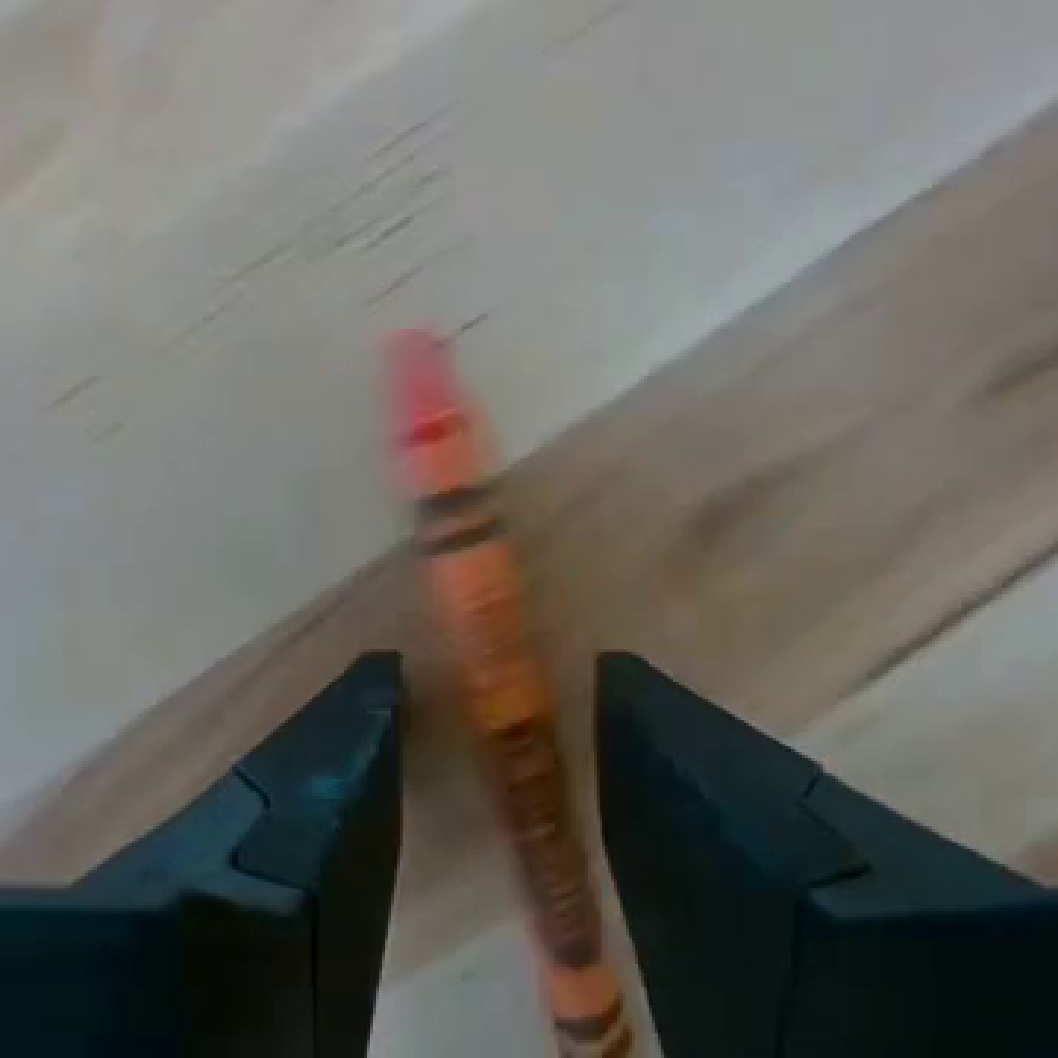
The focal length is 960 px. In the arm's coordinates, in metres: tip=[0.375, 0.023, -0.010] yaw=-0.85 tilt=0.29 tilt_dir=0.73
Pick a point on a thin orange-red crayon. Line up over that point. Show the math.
Thin orange-red crayon: at (480, 603)
Where the gripper would land: (508, 702)
Error right in the picture ≈ -0.004 m
Error up in the picture ≈ 0.011 m
Picture right, in the arm's axes = (cos(yaw), sin(yaw)) = (cos(-0.85), sin(-0.85)) = (0.660, -0.751)
Picture up, in the arm's axes = (-sin(yaw), cos(yaw)) = (0.751, 0.660)
Move = error right × picture right + error up × picture up = -0.004 × (0.660, -0.751) + 0.011 × (0.751, 0.660) = (0.006, 0.010) m
New position = tip + move = (0.375, 0.023) + (0.006, 0.010) = (0.381, 0.033) m
Length of the move = √(0.006² + 0.010²) = 0.012 m
Lined up before the move (within 0.02 m)? 0.012 < 0.02, so yes
